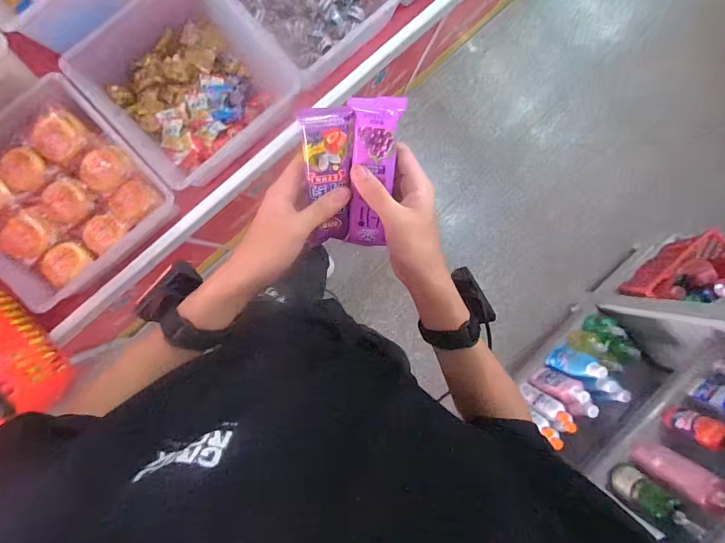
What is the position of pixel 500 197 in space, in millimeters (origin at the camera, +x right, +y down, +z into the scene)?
(596, -323, 1660)

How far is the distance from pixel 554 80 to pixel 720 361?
1242mm

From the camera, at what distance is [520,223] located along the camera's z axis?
5.518ft

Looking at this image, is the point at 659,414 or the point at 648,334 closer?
the point at 659,414

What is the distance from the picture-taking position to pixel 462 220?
1.67m

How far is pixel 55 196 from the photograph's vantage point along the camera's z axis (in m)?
0.68

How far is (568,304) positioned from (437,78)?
1.14m

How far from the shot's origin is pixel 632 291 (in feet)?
5.16

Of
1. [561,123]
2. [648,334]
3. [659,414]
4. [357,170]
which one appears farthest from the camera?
[561,123]

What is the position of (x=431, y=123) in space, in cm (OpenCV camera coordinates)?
(28.7, -61.5, 158.5)

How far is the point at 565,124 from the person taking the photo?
1.73 m

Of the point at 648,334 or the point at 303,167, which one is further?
the point at 648,334

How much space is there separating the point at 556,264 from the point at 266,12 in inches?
63.11

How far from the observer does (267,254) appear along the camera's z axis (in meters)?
0.37

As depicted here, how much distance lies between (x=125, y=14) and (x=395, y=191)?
652 mm

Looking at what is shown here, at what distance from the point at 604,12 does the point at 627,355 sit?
1.43 m

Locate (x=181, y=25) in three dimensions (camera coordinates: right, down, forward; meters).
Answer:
(-0.352, -0.480, 0.736)

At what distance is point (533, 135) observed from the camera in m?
1.77

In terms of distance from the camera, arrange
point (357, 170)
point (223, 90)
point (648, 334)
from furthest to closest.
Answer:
point (648, 334)
point (223, 90)
point (357, 170)

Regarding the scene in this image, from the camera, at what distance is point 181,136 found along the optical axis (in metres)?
0.76

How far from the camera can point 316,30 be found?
80.1cm

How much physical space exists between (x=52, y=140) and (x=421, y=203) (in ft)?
2.27

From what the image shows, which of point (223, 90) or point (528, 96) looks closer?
point (223, 90)
